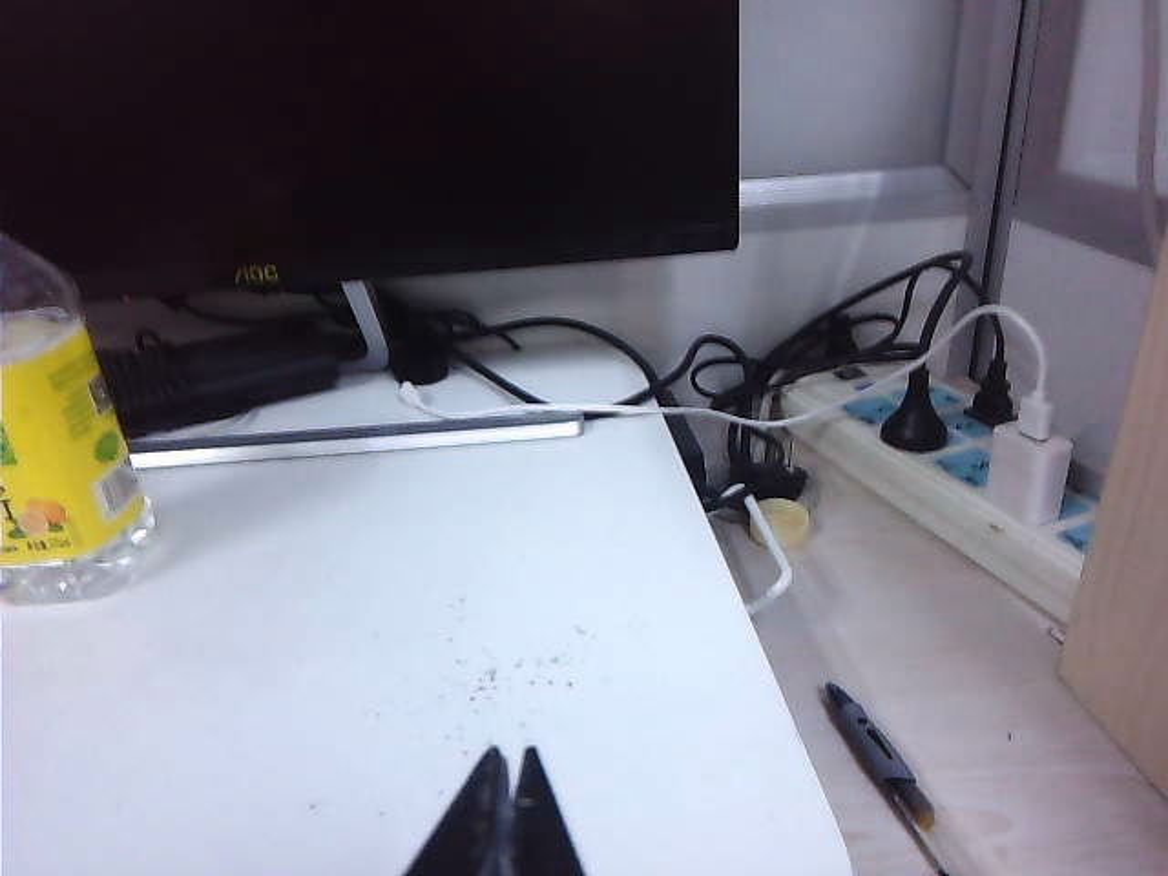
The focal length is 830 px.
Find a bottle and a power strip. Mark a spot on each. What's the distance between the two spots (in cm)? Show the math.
Bottle: pixel (75, 510), depth: about 32.6 cm
Power strip: pixel (938, 488), depth: about 43.6 cm
Difference across the image: about 38.3 cm
Depth difference = 43.6 - 32.6 = 11.0 cm
Total distance = sqrt(difference across the image^2 + depth difference^2) = sqrt(38.3^2 + 11.0^2) = 39.8 cm
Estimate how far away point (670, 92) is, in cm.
42.2
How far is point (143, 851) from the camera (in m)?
0.231
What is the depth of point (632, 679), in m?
0.281
